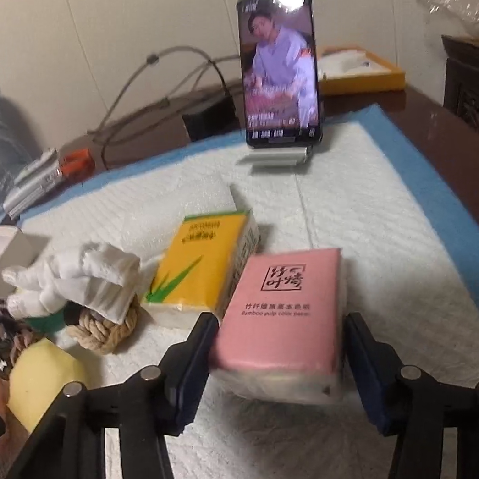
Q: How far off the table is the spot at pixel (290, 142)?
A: 0.016 m
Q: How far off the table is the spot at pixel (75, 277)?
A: 0.054 m
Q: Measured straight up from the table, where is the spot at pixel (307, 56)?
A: 0.089 m
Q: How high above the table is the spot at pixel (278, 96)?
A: 0.056 m
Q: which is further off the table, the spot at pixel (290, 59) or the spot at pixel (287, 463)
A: the spot at pixel (290, 59)
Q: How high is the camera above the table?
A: 0.132 m
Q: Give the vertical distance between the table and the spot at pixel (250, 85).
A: 0.069 m
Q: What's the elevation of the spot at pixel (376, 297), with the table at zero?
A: 0.000 m
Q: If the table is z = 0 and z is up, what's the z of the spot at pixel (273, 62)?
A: 0.087 m
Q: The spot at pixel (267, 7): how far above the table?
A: 0.143 m
